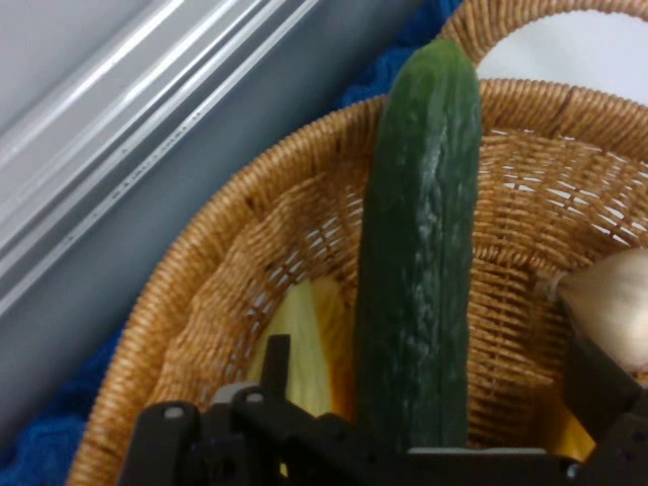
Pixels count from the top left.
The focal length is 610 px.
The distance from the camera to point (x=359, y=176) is 25.9 centimeters.
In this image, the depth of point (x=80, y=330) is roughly 50.3 centimeters.
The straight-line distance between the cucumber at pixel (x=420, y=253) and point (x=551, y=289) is 10.0 centimeters.
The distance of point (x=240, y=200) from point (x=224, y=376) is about 7.4 centimeters.
